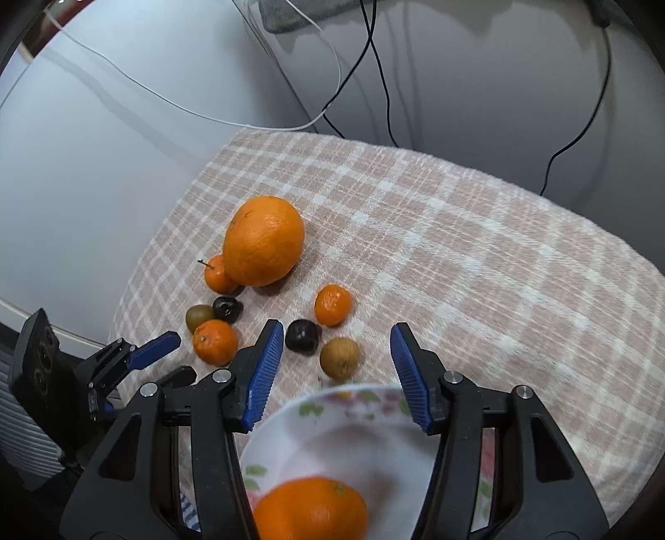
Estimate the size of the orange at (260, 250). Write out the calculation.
Physical span ≈ 7.0 cm
Edge pixels: (249, 286), (278, 197)
Span in pixels = √((278 - 249)² + (286 - 197)²) = 94 px
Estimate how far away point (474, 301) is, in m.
0.152
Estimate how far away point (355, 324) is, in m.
0.176
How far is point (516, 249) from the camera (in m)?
0.153
